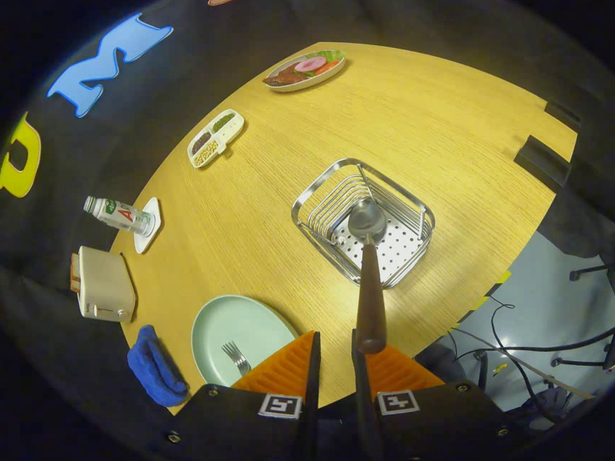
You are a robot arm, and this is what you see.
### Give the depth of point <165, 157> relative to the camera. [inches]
24.4 in

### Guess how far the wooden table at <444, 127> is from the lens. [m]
0.272 m

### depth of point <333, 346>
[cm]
22.4 cm

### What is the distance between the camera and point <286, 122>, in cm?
41.8 cm

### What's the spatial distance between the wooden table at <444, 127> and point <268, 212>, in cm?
30.3 cm

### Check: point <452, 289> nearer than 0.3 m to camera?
Yes

